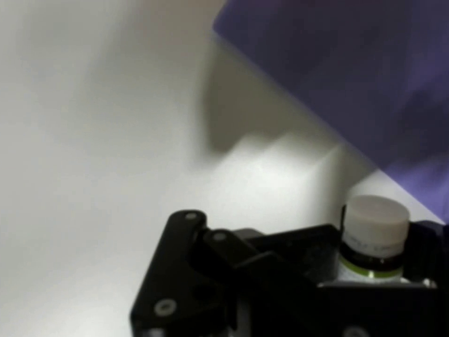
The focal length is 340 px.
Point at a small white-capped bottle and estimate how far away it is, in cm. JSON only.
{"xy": [377, 216], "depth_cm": 12.9}
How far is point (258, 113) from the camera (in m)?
0.164
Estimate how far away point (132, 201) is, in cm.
18.4
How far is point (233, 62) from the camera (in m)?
0.153
